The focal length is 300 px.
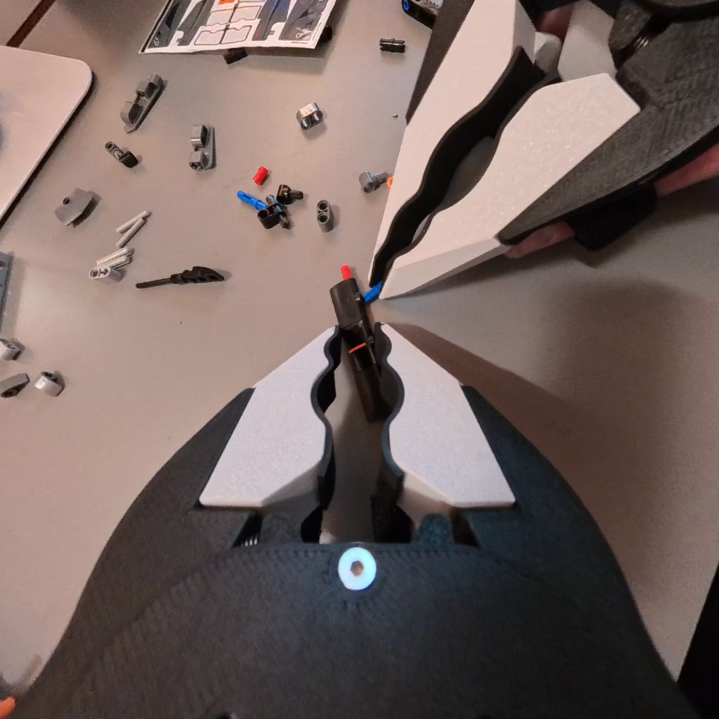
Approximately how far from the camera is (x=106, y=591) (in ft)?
0.163

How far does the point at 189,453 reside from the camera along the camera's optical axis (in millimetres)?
73

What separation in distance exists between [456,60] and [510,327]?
10.2cm

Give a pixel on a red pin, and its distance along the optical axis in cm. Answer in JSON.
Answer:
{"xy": [345, 272], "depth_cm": 15.9}

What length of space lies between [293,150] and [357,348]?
14.0 cm

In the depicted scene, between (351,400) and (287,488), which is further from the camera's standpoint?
(351,400)

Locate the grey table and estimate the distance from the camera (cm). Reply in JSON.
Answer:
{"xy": [194, 350], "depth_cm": 17.1}

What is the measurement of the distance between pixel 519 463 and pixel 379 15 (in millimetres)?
289

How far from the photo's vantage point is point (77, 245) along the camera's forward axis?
20.6 centimetres

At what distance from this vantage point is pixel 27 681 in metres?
0.145

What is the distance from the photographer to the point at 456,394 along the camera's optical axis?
0.301 ft

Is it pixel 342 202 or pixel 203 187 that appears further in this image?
pixel 203 187

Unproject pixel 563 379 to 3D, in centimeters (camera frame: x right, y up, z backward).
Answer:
(9.0, -0.9, -13.3)

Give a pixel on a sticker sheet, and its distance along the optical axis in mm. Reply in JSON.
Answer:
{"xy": [241, 23], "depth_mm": 217}

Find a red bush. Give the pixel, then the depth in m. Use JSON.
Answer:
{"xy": [260, 175], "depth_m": 0.185}

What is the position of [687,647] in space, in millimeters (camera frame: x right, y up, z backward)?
(116, -101, -106)

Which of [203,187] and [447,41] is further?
[203,187]

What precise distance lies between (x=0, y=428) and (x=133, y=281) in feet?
0.388

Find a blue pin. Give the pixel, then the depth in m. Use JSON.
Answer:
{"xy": [372, 292], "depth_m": 0.153}

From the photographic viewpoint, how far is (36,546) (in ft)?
0.527

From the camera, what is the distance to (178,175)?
0.669ft

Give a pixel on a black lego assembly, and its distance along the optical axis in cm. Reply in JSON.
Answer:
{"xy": [350, 307], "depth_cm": 15.3}

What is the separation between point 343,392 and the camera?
5.92 inches
